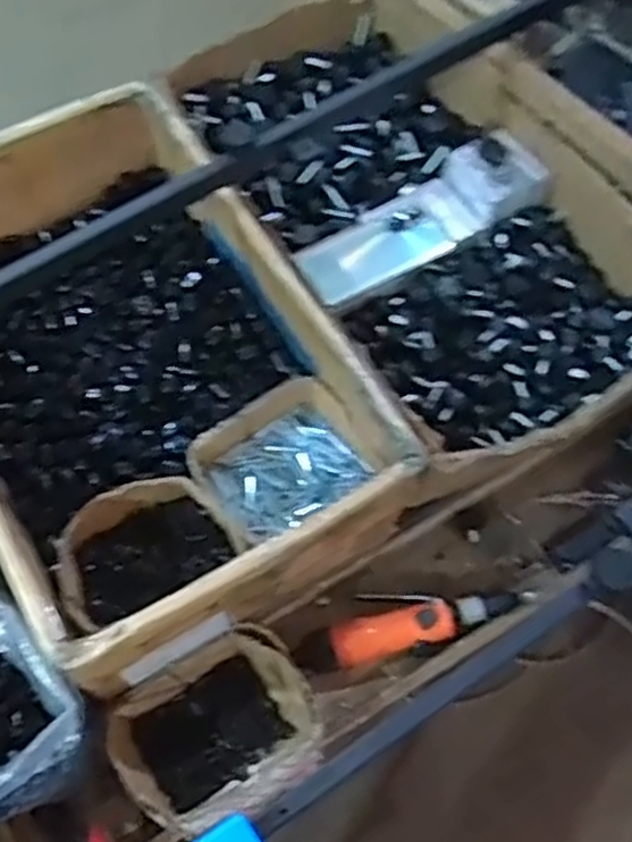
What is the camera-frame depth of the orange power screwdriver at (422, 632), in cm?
82.5
